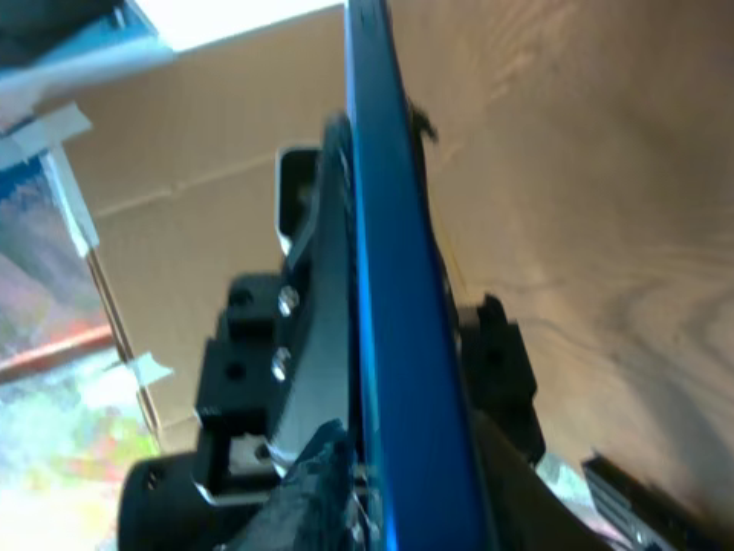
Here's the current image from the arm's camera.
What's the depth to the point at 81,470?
About 82.4 cm.

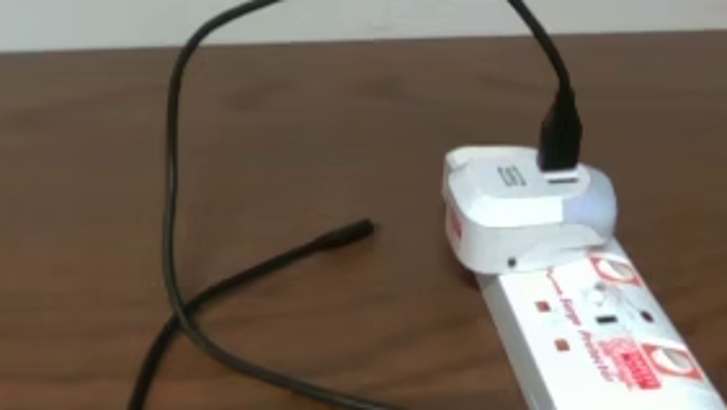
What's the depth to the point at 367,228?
About 40.4 cm.

